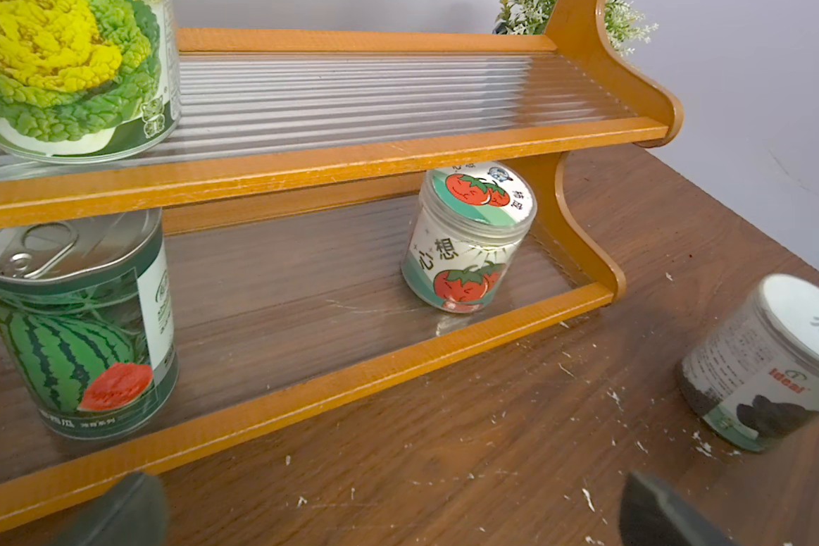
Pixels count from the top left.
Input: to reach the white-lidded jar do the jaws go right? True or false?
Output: true
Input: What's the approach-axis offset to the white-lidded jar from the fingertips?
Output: 7.0 inches
